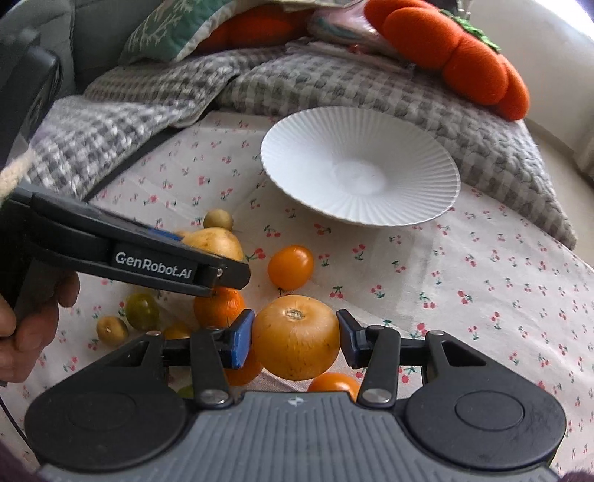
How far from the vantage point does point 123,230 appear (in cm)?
8.1

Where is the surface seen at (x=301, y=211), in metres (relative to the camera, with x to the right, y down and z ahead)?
(0.006, -0.039, 0.271)

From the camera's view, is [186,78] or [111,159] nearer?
[111,159]

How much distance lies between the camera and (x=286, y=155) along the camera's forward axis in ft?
0.926

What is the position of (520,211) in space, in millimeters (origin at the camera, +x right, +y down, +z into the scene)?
(304, -54, 277)

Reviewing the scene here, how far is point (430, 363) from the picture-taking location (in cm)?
7.4

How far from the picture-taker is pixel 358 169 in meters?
0.303

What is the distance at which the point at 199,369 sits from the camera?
6.8cm

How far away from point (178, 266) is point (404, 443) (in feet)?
0.320

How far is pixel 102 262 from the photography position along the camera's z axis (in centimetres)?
7.9

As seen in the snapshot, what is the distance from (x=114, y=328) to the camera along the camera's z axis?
0.573 ft

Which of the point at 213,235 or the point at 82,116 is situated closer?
the point at 213,235

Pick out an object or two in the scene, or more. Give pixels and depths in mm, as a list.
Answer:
- orange pumpkin-shaped cushion [464,59]: 283 mm
- mandarin [219,306]: 182 mm

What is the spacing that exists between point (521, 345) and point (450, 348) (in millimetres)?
204

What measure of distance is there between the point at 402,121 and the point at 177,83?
1.211ft

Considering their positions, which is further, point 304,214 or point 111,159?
point 111,159

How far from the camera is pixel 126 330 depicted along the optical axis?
185mm

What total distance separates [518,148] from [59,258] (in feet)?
1.551
